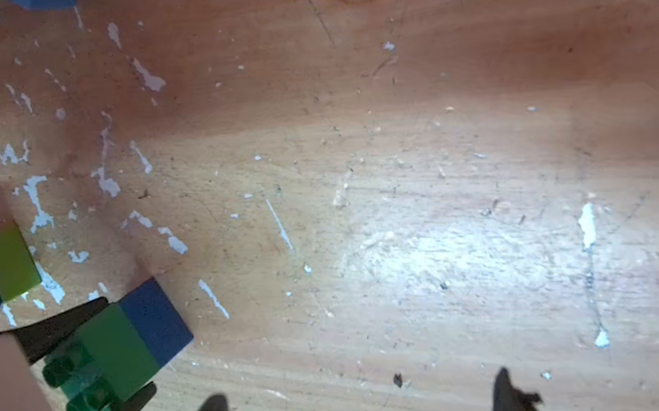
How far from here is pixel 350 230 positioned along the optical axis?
20.3cm

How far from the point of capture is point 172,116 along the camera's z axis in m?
0.230

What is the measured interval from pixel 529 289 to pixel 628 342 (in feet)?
0.110

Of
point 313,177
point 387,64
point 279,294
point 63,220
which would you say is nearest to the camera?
point 387,64

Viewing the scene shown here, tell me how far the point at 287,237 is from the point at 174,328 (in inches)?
3.27

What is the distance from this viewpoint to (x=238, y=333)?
0.251 metres

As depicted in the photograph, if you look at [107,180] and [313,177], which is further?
[107,180]

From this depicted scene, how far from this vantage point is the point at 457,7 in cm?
15.8

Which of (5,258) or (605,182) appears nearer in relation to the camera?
(605,182)

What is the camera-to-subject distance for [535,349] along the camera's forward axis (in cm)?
18.2

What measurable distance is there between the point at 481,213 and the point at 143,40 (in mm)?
161

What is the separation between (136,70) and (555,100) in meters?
0.179

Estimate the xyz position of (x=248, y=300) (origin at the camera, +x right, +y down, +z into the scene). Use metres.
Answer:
(-0.036, 0.038, 0.241)

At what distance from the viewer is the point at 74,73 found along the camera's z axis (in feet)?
0.821

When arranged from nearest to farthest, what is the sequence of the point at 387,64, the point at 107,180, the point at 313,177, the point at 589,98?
the point at 589,98
the point at 387,64
the point at 313,177
the point at 107,180

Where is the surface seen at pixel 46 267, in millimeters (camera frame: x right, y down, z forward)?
(-157, 30, 302)

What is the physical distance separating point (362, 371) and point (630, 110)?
142mm

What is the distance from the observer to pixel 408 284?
19.8cm

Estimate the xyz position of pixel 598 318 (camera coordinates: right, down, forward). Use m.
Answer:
(0.090, 0.034, 0.168)

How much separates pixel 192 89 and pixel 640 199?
0.175 metres

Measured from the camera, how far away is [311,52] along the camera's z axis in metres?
0.187

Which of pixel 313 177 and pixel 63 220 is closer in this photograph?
pixel 313 177

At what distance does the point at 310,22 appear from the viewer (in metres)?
0.184
